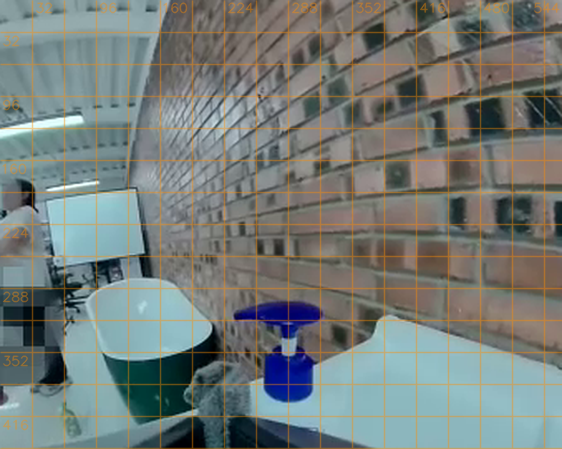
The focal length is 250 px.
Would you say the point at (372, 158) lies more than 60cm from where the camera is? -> no
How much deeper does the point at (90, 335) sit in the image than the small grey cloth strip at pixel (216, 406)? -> 188.5cm
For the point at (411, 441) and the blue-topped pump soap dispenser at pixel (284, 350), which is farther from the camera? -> the point at (411, 441)
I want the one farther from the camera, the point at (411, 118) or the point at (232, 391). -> the point at (411, 118)
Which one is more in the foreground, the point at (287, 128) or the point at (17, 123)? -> the point at (287, 128)
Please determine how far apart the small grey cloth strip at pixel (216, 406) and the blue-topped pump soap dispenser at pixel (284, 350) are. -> 5.6cm
